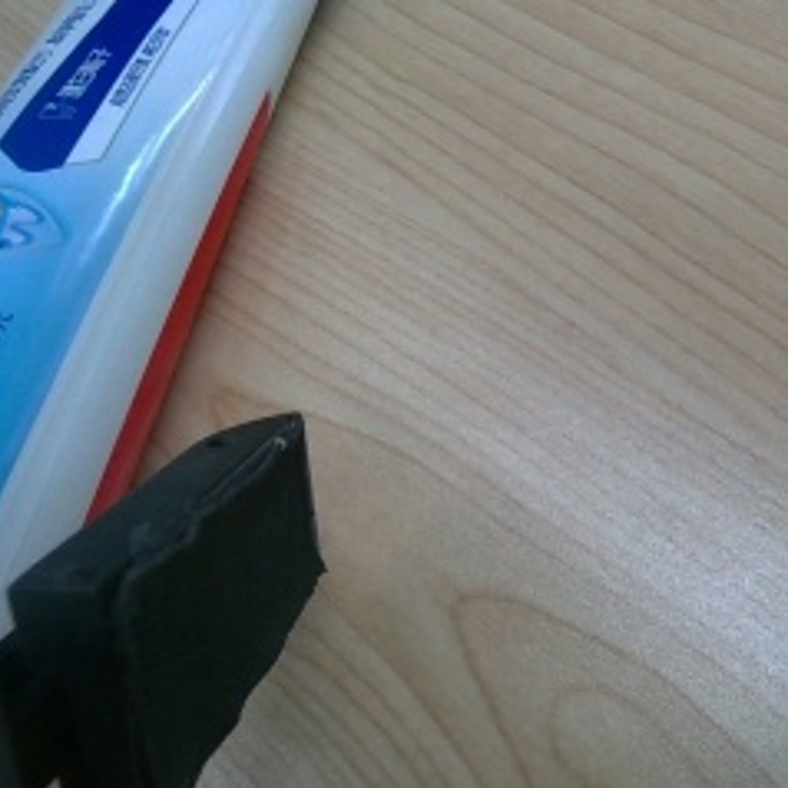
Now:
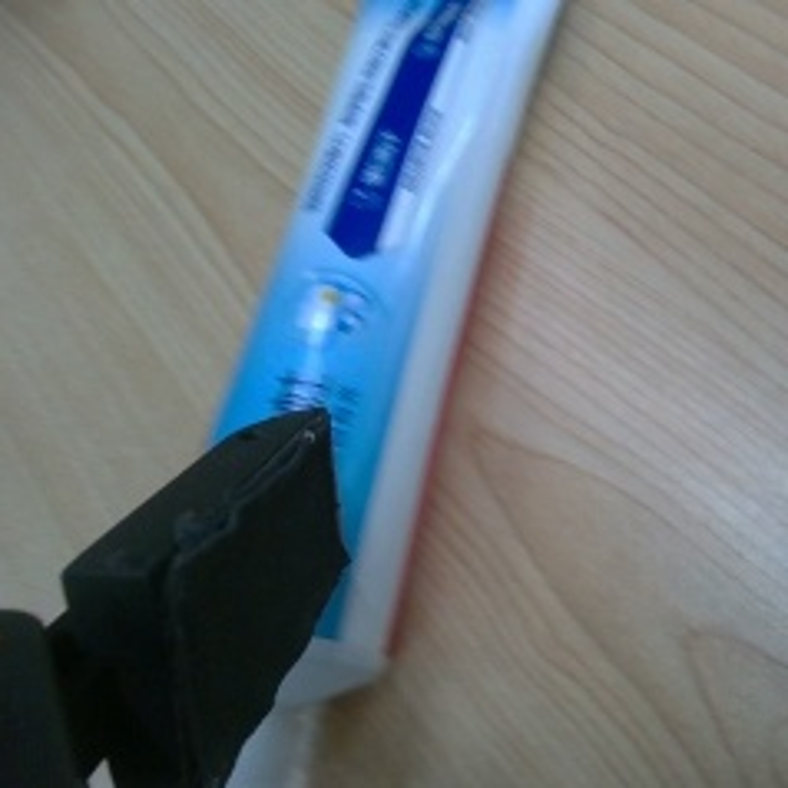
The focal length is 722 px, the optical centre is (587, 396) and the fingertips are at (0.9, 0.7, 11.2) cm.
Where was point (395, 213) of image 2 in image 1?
[93, 126]
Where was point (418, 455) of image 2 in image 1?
[109, 400]
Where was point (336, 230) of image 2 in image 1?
[13, 143]
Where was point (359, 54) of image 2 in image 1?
out of view
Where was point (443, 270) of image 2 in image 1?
[161, 196]
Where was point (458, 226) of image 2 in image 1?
[188, 150]
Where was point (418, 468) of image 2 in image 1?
[109, 417]
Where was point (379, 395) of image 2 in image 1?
[42, 322]
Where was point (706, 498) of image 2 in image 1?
[483, 445]
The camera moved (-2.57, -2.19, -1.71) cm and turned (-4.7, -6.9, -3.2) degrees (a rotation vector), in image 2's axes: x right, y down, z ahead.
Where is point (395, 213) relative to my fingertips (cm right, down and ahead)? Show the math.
In image 1: (93, 126)
Lens distortion: small
Corrected for the turn = (93, 126) rotated by (4.7, 6.9, 3.2) degrees = (214, 54)
Parallax in x = 214 - 395 = -181 px
Pixels from centre = 214 - 587 = -373 px
Depth = (focal length · move right - pixels from centre · move ahead) / parallax = (722 · (-2.57) - (-373) · (-1.71)) / (-181) = (-1855.54 - 637.83) / (-181) = -2493.37 / (-181) = 13.8 cm
Right of the camera = (x - centre x) · depth / focal length = (395 - 587) · 13.8 / 722 = -3.7 cm
Down from the camera = (y - centre y) · depth / focal length = (213 - 396) · 13.8 / 722 = -3.5 cm
From the fingertips = (right, down, depth) - fingertips = (-3.7, -3.5, 13.8) - (0.9, 0.7, 11.2) = (-4.6, -4.2, 2.6) cm
If I closed now, would that point be between the fingertips? no
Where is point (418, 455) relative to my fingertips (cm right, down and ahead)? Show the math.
In image 1: (109, 400)
Lens distortion: small
Corrected for the turn = (109, 400) rotated by (4.7, 6.9, 3.2) degrees = (226, 320)
Parallax in x = 226 - 418 = -192 px
Pixels from centre = 226 - 587 = -361 px
Depth = (focal length · move right - pixels from centre · move ahead) / parallax = (722 · (-2.57) - (-361) · (-1.71)) / (-192) = (-1855.54 - 617.31) / (-192) = -2472.85 / (-192) = 12.9 cm
Right of the camera = (x - centre x) · depth / focal length = (418 - 587) · 12.9 / 722 = -3.0 cm
Down from the camera = (y - centre y) · depth / focal length = (455 - 396) · 12.9 / 722 = 1.1 cm
From the fingertips = (right, down, depth) - fingertips = (-3.0, 1.1, 12.9) - (0.9, 0.7, 11.2) = (-3.9, 0.4, 1.7) cm
If I closed now, would that point be between the fingertips? maybe
